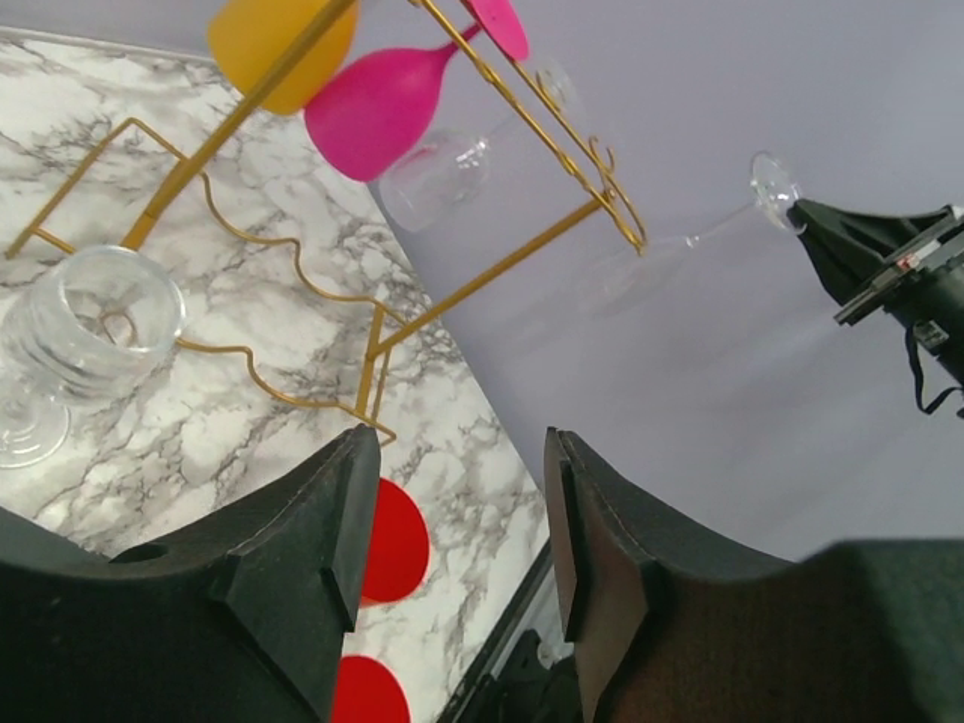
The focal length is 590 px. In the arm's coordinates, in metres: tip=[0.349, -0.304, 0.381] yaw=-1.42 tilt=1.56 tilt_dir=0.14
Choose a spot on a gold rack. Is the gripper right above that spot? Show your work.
Gold rack: at (607, 195)
Spot straight below the gripper: (4, 670)
Gap right in the image ≈ 0.175 m
Gap up in the image ≈ 0.319 m
Image right, in the arm's axes = (cos(yaw), sin(yaw)) = (cos(-1.42), sin(-1.42)) = (0.150, -0.989)
Image up, in the arm's axes = (-sin(yaw), cos(yaw)) = (0.989, 0.150)
Move = gap right * image right + gap up * image up = 0.175 * (0.150, -0.989) + 0.319 * (0.989, 0.150) = (0.342, -0.125) m
New position = tip + move = (0.349, -0.304) + (0.342, -0.125) = (0.691, -0.429) m
Distance to move = sqrt(0.342^2 + (-0.125)^2) = 0.364 m
Lined up (within 0.02 m)? 0.364 >= 0.02, so no
